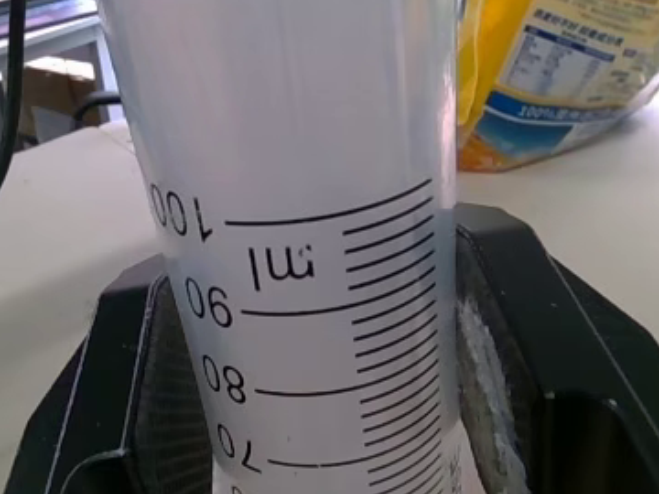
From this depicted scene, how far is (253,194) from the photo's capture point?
0.069m

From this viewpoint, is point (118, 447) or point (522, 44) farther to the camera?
point (522, 44)

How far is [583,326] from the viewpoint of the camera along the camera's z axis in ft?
0.223

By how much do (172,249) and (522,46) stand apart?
41.0 cm

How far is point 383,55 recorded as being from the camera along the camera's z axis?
6.7 cm

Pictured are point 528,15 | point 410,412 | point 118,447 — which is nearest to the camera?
point 118,447

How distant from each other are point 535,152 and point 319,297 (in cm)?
44.0

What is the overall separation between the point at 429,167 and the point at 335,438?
0.031 meters

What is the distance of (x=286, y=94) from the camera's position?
6.6 cm

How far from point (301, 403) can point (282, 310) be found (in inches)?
0.47

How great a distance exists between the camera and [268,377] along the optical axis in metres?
0.078

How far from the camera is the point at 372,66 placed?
2.62 inches

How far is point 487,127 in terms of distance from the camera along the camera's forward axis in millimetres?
473

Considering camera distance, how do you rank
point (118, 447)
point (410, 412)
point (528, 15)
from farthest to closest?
1. point (528, 15)
2. point (410, 412)
3. point (118, 447)

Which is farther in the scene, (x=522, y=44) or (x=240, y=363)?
(x=522, y=44)

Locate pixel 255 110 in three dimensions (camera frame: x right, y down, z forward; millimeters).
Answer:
(-7, -13, 66)

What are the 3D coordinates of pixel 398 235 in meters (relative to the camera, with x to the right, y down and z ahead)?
(0.007, -0.001, 0.072)

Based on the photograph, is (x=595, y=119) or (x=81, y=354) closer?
(x=81, y=354)

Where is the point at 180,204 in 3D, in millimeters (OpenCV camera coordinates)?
(-15, -4, 71)

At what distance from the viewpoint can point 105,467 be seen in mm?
60

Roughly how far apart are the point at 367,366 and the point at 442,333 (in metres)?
0.010

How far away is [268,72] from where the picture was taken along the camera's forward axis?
0.065 m

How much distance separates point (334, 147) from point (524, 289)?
23mm
